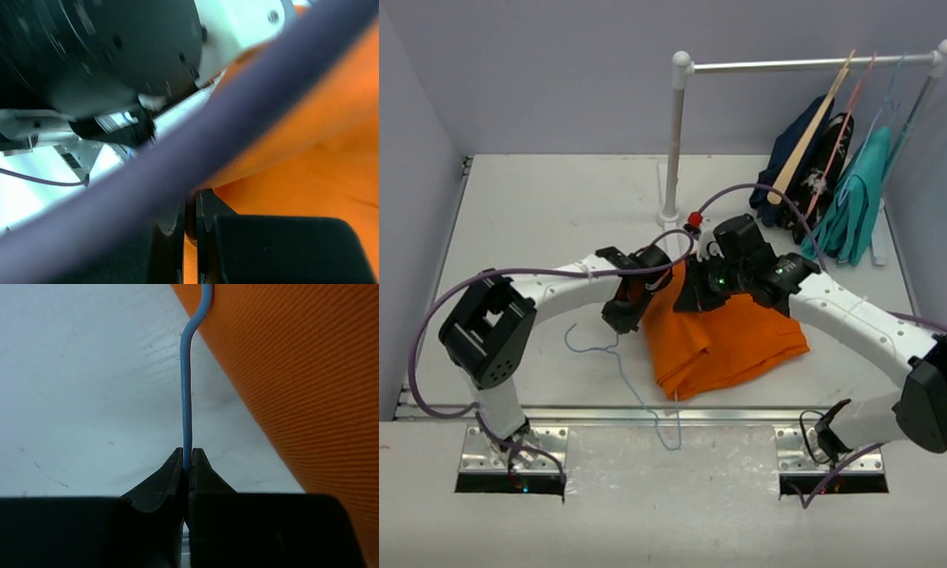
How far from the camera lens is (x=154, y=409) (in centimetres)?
17.9

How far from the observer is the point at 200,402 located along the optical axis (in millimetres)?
169

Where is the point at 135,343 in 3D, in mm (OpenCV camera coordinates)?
(-31, -48, 149)

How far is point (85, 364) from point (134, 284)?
62mm

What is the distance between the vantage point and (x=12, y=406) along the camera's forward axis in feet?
0.659

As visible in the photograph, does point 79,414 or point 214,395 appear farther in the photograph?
point 79,414

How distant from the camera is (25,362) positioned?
0.560ft

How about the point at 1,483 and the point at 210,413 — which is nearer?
the point at 210,413

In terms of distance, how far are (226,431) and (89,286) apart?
0.120 metres

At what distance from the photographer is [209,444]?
19.2cm

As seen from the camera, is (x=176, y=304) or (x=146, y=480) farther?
(x=176, y=304)

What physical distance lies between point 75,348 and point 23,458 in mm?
147

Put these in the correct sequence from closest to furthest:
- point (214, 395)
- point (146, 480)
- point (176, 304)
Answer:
point (146, 480)
point (176, 304)
point (214, 395)

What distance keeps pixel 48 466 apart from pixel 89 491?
47 mm

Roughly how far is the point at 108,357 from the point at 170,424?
2.40 inches

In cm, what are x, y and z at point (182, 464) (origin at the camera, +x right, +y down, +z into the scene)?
(-0.3, 1.9, 12.3)

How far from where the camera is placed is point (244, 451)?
0.190 metres

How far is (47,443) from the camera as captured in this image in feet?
0.737

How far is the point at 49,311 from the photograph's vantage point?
145 mm

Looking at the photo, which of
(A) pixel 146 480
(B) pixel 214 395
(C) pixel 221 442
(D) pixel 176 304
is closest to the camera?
(A) pixel 146 480

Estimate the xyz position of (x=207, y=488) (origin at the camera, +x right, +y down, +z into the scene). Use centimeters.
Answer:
(0.6, 2.1, 8.7)

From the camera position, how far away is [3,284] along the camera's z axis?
14.0 centimetres

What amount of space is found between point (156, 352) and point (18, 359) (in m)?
0.096
